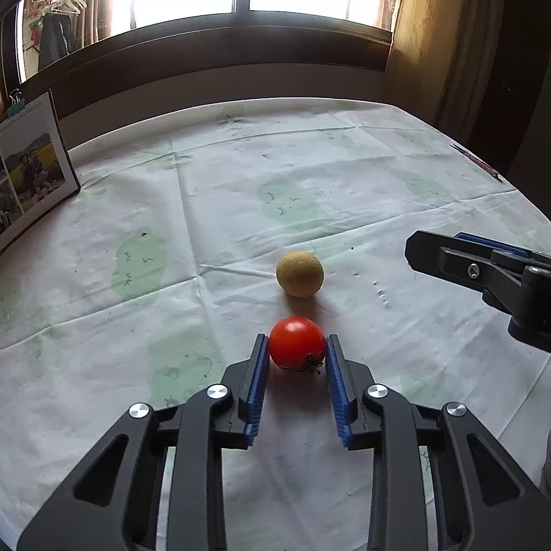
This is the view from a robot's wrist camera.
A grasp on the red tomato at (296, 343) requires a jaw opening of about 2.6 cm.
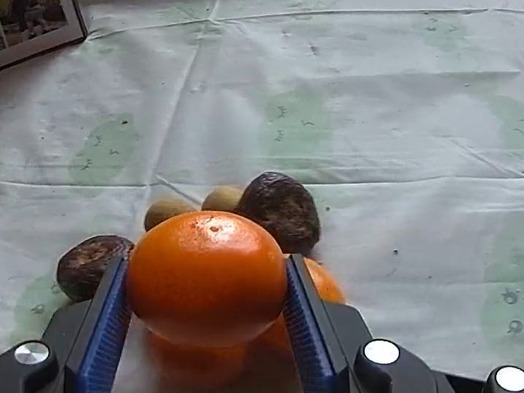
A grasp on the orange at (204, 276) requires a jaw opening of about 3.9 cm.
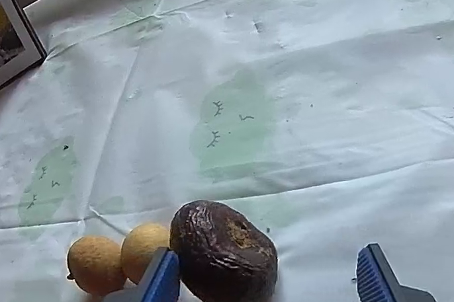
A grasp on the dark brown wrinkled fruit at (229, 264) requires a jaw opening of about 4.2 cm.
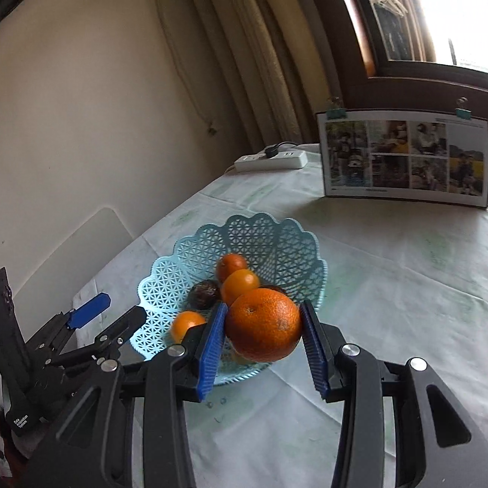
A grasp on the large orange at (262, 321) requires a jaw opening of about 3.7 cm.
